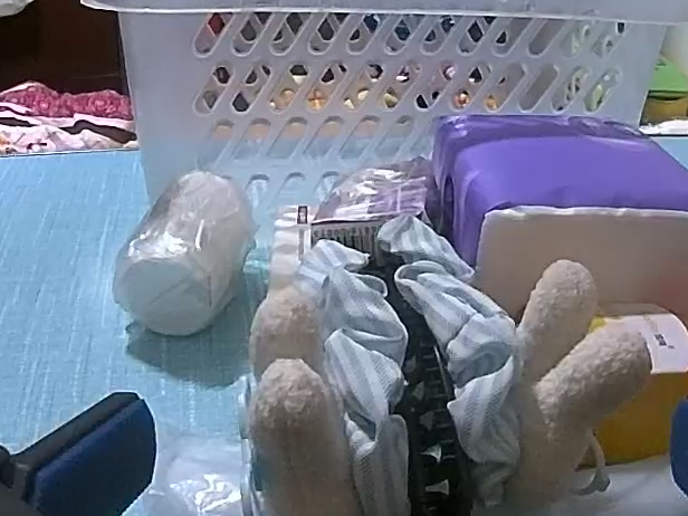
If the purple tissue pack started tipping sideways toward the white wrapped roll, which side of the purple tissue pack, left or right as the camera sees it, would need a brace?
Left
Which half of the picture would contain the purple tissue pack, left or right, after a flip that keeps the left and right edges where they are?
Right
